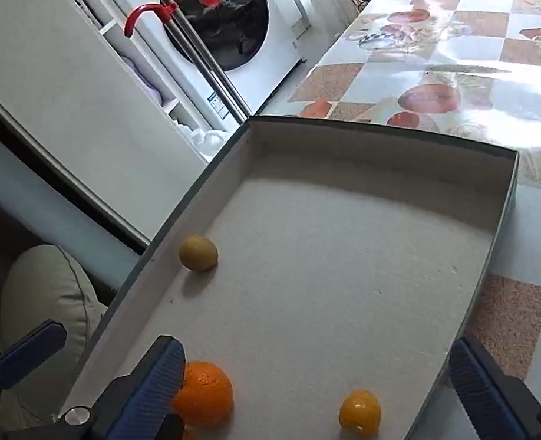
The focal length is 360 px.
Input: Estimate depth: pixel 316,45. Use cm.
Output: Estimated at 162.4 cm.
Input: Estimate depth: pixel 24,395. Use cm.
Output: Estimated at 41.6 cm.
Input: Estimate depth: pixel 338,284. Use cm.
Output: Estimated at 20.1 cm.
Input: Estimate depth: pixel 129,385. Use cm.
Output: Estimated at 8.3 cm.
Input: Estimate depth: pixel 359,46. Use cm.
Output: Estimated at 35.6 cm.
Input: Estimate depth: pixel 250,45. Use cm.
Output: Estimated at 132.1 cm.
